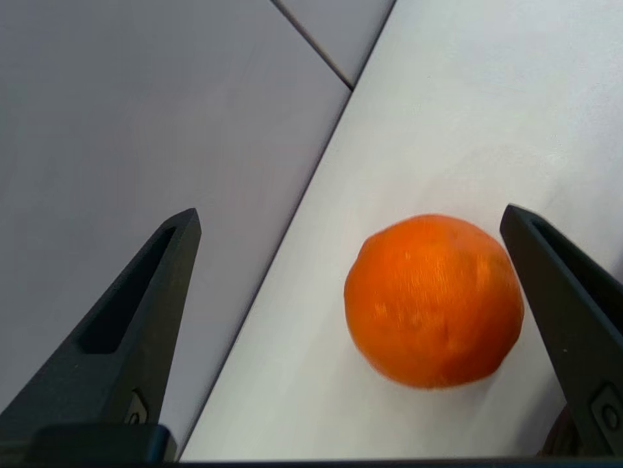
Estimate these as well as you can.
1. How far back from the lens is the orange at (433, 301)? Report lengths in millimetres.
Roughly 146 mm.
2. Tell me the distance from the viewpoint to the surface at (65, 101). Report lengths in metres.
0.134 m, roughly.
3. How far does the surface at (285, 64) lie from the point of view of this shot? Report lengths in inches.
8.0 in from the camera.
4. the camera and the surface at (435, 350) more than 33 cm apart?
No.
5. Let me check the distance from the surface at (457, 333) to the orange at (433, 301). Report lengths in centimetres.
About 1.4 cm, straight-line.
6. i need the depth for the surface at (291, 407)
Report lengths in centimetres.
Approximately 25.1 cm.
